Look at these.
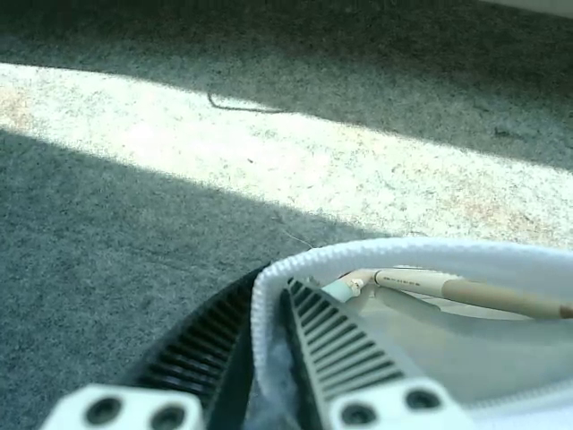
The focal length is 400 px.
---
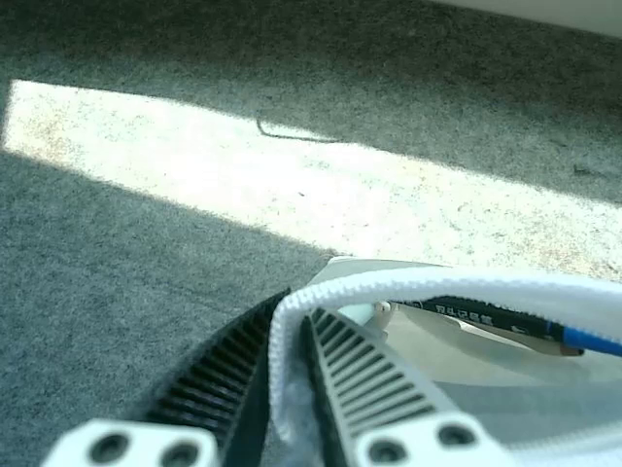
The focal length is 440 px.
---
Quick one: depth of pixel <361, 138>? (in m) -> 0.325 m
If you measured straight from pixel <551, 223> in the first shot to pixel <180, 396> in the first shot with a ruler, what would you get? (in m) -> 0.307 m
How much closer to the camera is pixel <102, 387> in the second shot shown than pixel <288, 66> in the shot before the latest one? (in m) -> 0.054 m
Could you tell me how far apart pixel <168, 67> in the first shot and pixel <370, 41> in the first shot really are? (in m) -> 0.163 m
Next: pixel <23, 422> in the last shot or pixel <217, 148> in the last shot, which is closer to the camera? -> Pixel <23, 422> in the last shot
